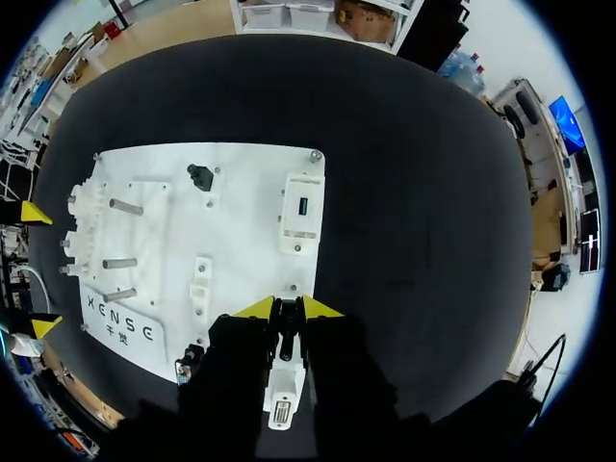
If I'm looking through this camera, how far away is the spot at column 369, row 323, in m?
approx. 0.162 m
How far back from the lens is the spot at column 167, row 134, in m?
approx. 0.173 m
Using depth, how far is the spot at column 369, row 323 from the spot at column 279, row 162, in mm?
approx. 164 mm
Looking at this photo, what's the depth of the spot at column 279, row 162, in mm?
approx. 165 mm
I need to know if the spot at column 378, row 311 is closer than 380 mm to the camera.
yes
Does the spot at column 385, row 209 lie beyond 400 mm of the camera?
no
